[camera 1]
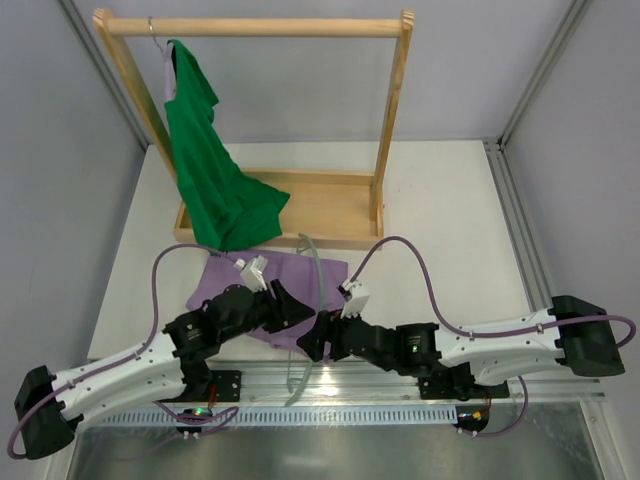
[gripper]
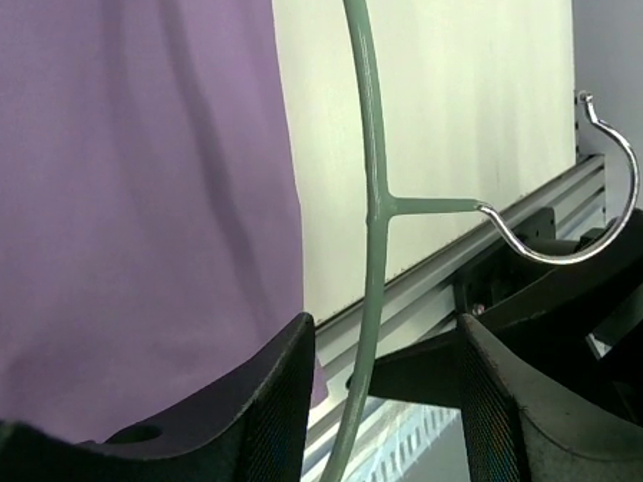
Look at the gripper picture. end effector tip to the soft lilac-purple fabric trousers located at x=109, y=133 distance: 12 centimeters
